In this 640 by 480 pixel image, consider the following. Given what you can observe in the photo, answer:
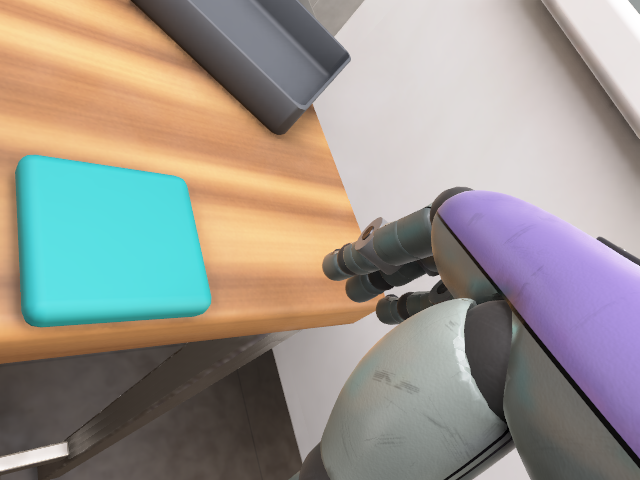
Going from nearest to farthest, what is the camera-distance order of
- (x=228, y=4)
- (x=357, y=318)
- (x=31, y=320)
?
(x=31, y=320), (x=357, y=318), (x=228, y=4)

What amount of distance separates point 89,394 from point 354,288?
869 mm

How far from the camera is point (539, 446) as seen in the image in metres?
0.062

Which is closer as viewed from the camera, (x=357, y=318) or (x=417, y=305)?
(x=417, y=305)

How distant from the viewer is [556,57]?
45.0cm

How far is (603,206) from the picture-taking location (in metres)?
0.414

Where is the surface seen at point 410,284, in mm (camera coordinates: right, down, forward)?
(112, 55, 566)

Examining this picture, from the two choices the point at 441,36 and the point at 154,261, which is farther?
the point at 441,36

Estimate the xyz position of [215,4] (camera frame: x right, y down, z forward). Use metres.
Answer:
(-0.076, -0.172, 0.334)

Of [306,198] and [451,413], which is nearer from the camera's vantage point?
[451,413]

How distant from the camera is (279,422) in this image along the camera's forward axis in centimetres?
111.5

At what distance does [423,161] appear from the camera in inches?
22.06

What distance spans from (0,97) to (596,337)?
0.762 ft

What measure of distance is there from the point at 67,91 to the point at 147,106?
1.55 inches

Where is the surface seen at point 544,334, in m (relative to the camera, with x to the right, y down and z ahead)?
(0.034, 0.014, 0.068)

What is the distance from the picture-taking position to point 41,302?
0.153 meters

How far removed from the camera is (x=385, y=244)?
156 mm

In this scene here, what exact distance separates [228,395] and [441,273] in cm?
104.9

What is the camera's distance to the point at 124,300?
0.171 meters

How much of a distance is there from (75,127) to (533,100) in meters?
0.426

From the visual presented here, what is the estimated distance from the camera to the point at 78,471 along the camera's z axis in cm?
81.8

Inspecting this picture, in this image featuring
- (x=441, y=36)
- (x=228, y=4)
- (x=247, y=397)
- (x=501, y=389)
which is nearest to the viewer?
(x=501, y=389)
